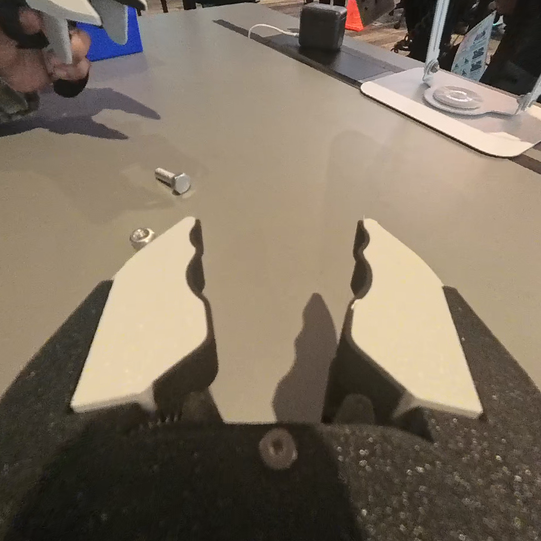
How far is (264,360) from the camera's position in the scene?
7.23 inches

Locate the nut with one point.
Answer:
(141, 236)

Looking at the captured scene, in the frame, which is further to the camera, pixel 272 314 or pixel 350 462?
pixel 272 314

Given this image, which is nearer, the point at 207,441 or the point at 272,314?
the point at 207,441

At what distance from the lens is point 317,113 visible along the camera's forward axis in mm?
365

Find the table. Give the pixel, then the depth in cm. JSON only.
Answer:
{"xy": [310, 134], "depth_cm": 33.3}

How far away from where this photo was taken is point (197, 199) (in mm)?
268

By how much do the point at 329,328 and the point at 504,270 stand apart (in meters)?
0.14

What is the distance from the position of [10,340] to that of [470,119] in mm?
495

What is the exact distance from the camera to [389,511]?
0.05m

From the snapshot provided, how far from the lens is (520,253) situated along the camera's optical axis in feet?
0.75

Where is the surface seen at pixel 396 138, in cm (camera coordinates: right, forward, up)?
(14.7, 33.0, 15.5)

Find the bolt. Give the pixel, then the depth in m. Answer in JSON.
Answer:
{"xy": [173, 180], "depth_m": 0.261}

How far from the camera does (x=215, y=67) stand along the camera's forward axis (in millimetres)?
455

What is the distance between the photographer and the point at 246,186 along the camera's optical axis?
279mm

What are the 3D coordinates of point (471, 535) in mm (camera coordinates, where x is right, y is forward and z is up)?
(27, 44, -36)

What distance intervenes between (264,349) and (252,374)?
16 mm

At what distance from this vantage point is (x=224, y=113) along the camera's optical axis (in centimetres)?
36.4

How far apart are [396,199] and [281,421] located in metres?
0.21

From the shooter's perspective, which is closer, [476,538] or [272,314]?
[476,538]
